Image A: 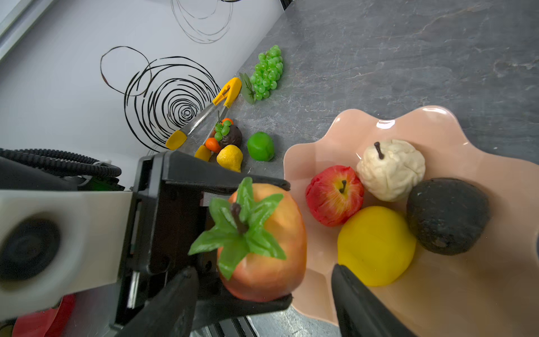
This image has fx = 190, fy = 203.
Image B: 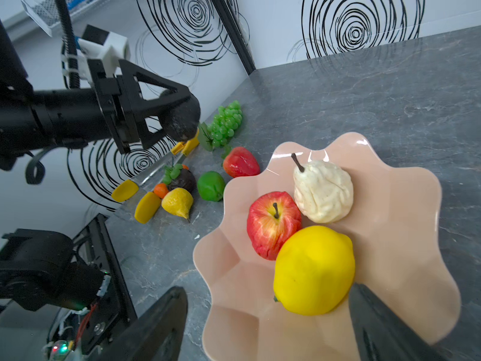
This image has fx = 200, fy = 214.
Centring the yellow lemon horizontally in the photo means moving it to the left.
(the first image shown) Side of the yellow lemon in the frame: right.
